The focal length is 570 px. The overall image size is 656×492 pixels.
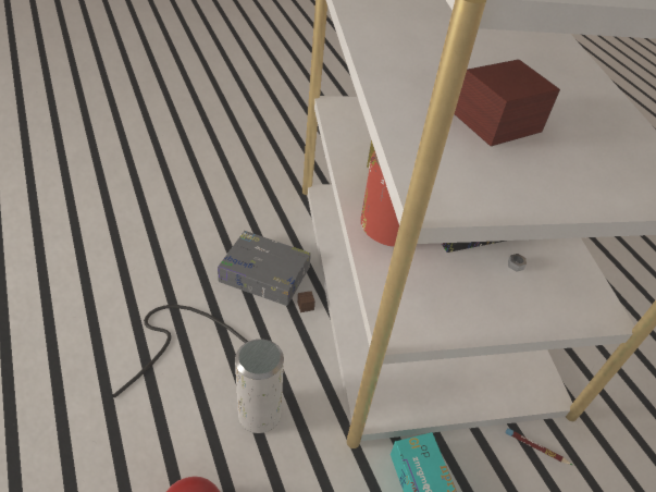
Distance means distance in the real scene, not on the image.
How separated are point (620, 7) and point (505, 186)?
184mm

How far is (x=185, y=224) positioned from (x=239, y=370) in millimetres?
402

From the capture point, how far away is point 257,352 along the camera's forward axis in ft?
2.065

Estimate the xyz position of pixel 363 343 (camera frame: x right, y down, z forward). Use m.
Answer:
(0.051, 0.138, 0.791)

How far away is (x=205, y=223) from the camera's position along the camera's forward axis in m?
0.958

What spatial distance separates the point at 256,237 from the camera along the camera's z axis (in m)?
0.896

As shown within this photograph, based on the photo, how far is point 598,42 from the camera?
1644 millimetres

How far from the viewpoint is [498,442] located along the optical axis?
0.717 meters

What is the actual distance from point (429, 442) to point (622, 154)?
0.391m

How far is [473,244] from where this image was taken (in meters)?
0.686

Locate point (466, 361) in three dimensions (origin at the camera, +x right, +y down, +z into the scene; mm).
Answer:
(196, 165, 783)

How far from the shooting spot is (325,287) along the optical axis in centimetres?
87.0

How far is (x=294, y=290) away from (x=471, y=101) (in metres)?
0.422

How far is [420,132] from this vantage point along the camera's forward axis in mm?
539
